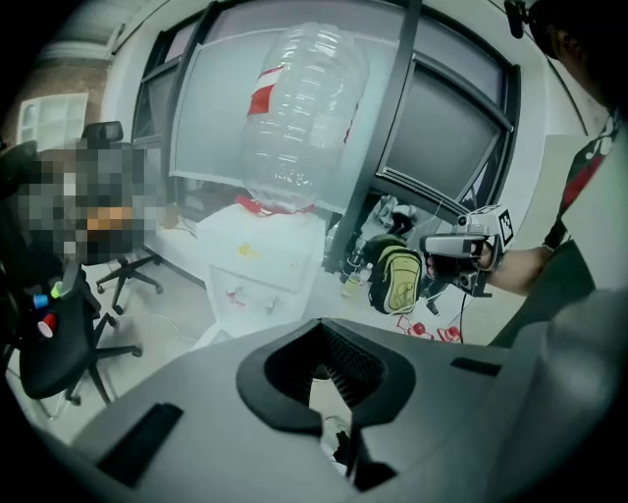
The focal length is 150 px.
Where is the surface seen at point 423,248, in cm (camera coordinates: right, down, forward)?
(15.5, -0.1, 18.8)

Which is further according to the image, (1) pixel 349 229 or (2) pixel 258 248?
(1) pixel 349 229

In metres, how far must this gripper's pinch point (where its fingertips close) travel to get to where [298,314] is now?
0.309

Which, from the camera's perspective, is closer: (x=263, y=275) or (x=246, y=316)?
(x=263, y=275)

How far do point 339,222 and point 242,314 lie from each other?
2.466 feet

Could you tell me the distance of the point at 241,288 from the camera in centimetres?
35.7

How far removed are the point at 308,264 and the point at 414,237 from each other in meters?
0.971

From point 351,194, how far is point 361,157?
223mm

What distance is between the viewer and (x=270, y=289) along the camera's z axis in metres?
0.346

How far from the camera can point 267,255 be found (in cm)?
30.4

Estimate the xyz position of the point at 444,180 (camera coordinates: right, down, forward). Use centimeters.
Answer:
(86.3, -45.8, 75.7)

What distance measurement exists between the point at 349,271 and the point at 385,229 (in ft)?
1.229

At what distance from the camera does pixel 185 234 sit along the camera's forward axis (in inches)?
36.90

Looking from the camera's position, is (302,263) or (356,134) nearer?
(302,263)

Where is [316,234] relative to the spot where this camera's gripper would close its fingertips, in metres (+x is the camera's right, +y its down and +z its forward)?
(-0.007, -0.090, 0.272)

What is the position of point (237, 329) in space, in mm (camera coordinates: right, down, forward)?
(-287, 298, 469)

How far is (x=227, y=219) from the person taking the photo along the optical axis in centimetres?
31.8

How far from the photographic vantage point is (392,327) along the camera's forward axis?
67.6 centimetres

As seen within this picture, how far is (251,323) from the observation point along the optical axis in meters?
0.434

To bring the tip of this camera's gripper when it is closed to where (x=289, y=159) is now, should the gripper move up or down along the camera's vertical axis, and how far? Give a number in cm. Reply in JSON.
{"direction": "up", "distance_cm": 22.8}

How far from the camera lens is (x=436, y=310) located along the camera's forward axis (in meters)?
0.936

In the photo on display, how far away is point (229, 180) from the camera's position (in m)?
0.963

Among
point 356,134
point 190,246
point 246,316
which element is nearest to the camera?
point 246,316

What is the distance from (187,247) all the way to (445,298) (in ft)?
6.731

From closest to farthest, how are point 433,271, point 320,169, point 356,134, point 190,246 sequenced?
point 433,271 < point 320,169 < point 356,134 < point 190,246

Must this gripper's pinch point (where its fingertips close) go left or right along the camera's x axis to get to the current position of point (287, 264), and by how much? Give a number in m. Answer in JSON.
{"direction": "left", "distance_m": 0.069}

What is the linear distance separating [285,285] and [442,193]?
114.6 cm
